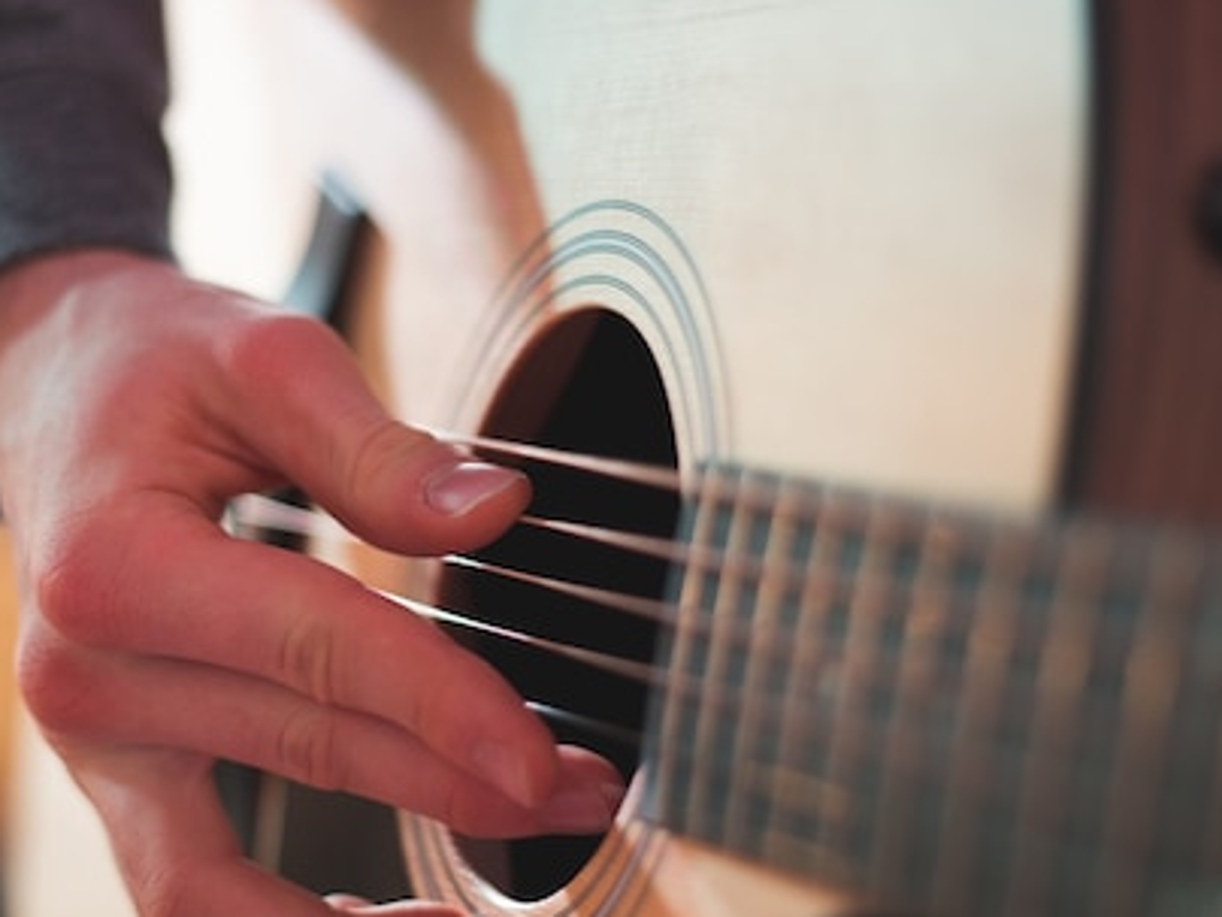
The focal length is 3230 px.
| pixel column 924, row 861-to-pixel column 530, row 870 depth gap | 0.14 m. |
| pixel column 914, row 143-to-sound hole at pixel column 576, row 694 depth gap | 0.10 m. |
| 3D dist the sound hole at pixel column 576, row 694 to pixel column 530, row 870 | 0.03 m. |
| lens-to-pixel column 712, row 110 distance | 0.50 m. |
